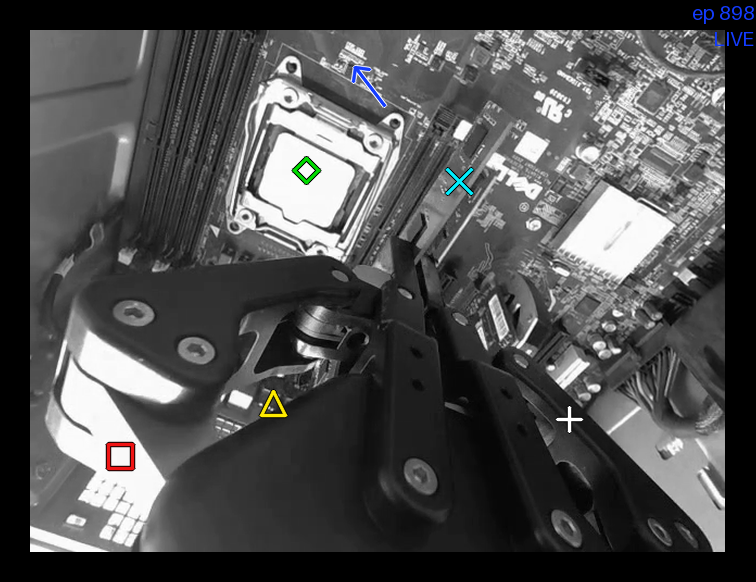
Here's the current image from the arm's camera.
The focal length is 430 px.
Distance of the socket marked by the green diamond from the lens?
22.4 centimeters.

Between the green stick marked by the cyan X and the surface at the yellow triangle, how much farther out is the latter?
It's 7.4 centimeters deeper.

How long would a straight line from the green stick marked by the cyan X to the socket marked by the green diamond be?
8.1 centimeters or so.

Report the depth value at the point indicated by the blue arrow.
The point indicated by the blue arrow sits about 20.3 centimeters away.

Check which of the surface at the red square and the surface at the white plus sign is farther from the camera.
The surface at the white plus sign is more distant.

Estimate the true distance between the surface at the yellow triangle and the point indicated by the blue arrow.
Just about 21.9 centimeters.

